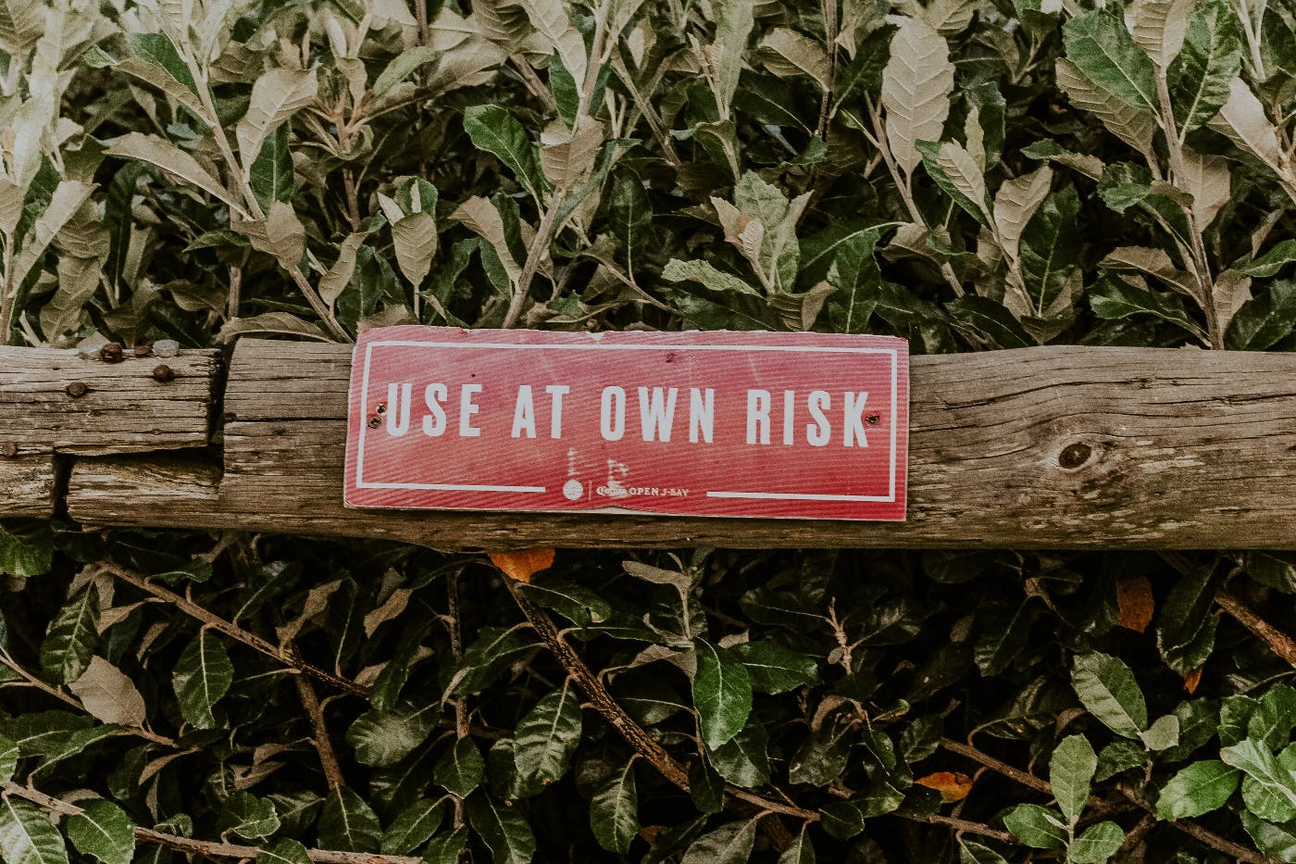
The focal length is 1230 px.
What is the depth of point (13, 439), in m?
0.702
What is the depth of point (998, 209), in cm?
78.8
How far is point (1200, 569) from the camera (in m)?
0.829
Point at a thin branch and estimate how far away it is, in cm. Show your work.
Location: (621, 715)
Opposite edges: (504, 582), (818, 819)
Size in pixels = √((818 - 504)² + (819 - 582)²) = 393 px
Physical size ≈ 28.0 cm
Depth = focal length × physical size / size in pixels = 1230 × 28.0 / 393 = 87.6 cm
